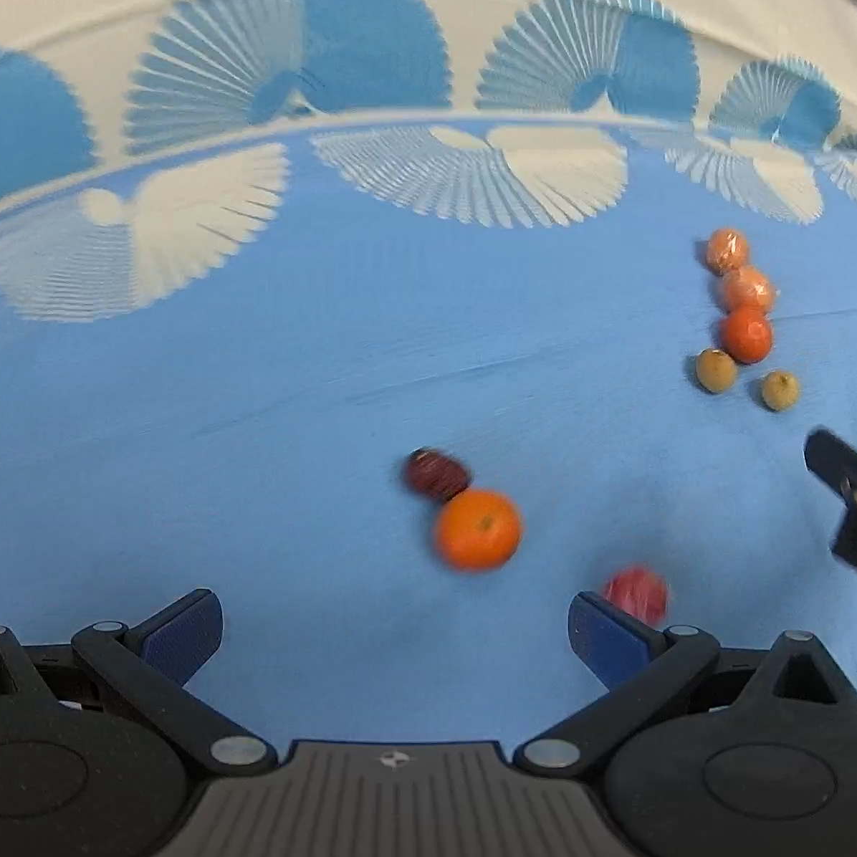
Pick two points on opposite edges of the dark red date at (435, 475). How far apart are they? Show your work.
Actual size ≈ 2.3 cm
Endpoints: (424, 497), (447, 454)
Size in pixels = sqrt((447 - 424)^2 + (497 - 454)^2) = 49 px
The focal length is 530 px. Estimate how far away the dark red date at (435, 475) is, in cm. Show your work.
Depth = focal length * actual size / size in pixels = 530 * 2.3 / 49 = 24.9 cm
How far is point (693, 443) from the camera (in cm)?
27.6
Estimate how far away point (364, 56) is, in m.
0.347
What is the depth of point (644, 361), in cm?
30.1
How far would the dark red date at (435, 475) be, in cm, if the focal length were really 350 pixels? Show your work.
Depth = focal length * actual size / size in pixels = 350 * 2.3 / 49 = 16.4 cm
